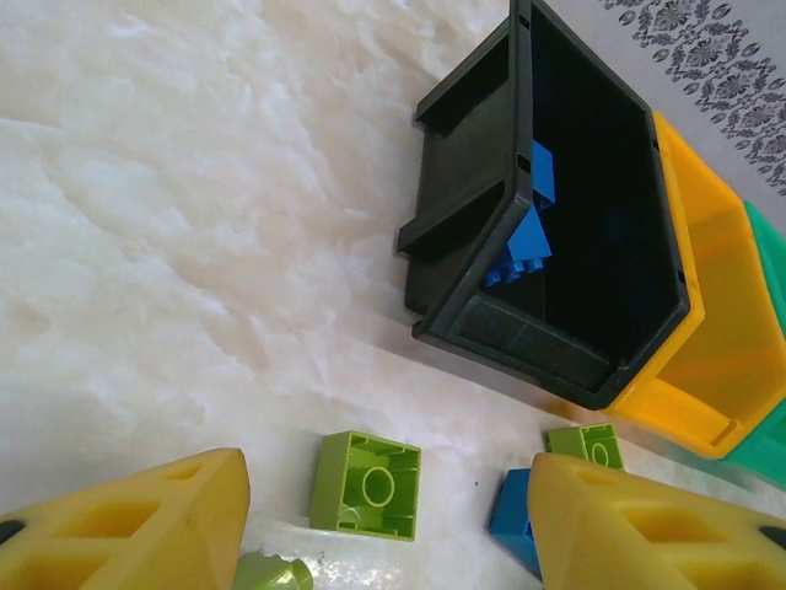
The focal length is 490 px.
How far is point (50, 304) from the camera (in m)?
0.15
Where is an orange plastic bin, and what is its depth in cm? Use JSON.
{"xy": [714, 381], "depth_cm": 31.1}
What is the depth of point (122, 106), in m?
0.18
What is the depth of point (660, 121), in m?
0.29
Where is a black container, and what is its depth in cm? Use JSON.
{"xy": [596, 310], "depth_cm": 26.2}
